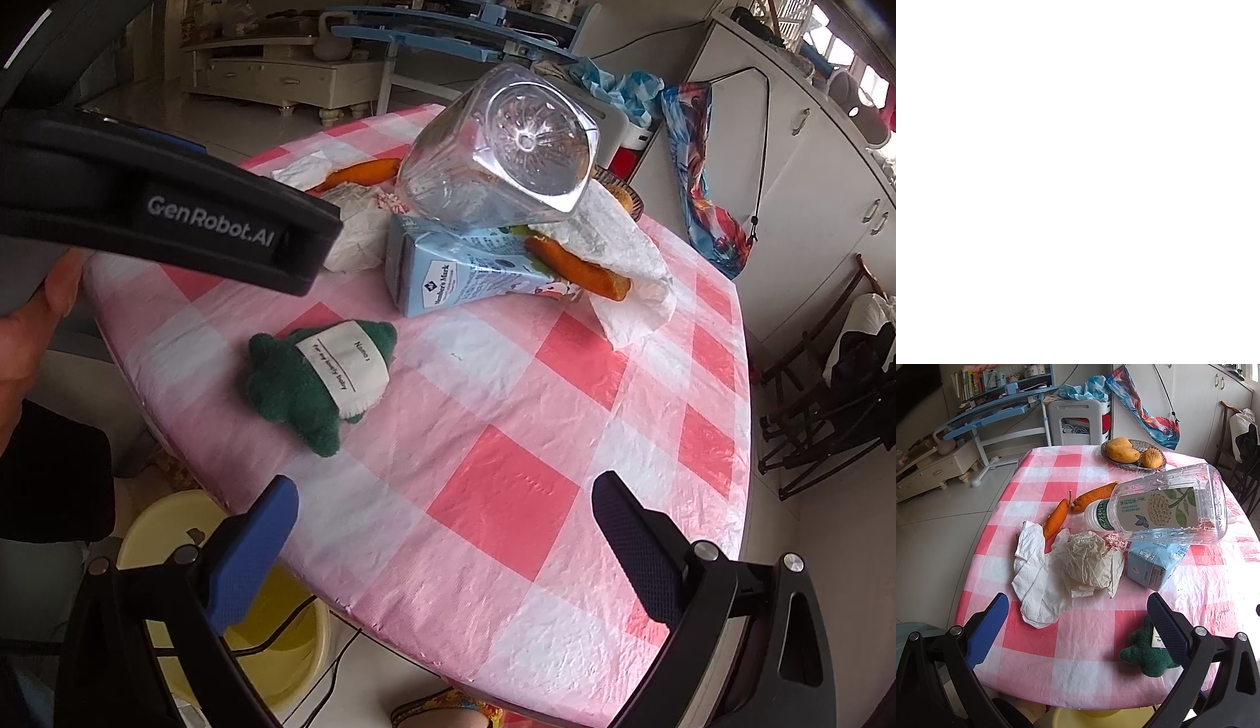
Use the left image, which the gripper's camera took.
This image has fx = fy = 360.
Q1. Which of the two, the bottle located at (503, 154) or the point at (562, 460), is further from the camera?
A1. The point at (562, 460), it's more distant.

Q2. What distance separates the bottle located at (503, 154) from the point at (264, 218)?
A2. The distance is about 3.5 in.

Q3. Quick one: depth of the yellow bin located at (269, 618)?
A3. 12.8 in.

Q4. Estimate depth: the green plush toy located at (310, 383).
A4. Somewhere near 5.2 in.

